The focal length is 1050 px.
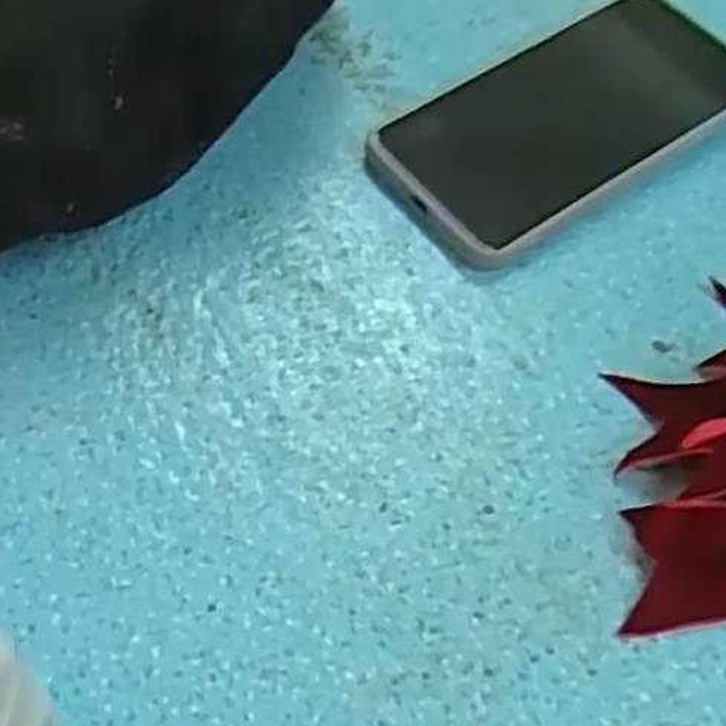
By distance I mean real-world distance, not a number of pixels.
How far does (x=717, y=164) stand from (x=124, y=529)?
27.9 centimetres

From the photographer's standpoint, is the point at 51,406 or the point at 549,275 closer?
the point at 51,406

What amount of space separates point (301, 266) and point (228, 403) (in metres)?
0.064

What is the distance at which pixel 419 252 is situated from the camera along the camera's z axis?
401mm

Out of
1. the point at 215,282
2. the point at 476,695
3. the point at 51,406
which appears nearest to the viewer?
the point at 476,695

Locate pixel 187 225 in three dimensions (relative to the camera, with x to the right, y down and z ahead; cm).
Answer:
(-6.7, -5.2, 39.7)

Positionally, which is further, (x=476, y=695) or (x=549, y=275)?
(x=549, y=275)

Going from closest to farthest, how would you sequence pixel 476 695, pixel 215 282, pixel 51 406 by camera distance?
pixel 476 695, pixel 51 406, pixel 215 282

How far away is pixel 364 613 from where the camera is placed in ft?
1.075

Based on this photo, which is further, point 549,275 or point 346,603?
point 549,275

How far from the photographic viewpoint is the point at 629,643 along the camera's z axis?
332mm

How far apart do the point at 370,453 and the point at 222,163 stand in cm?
13.7

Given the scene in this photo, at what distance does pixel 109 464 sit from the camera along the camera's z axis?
0.343 meters

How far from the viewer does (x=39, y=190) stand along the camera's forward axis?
1.100 feet

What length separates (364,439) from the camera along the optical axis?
1.175 feet

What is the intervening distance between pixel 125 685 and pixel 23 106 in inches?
7.10

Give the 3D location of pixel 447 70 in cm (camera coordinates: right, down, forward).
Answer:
(3.6, -12.6, 45.3)

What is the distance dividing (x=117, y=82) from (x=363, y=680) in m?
0.202

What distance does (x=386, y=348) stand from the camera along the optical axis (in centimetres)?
37.8

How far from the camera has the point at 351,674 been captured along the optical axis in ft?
1.041

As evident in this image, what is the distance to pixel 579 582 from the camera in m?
0.340

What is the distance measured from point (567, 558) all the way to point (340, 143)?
18.6 centimetres

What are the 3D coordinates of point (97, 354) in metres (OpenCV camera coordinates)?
(-0.093, -0.003, 0.364)
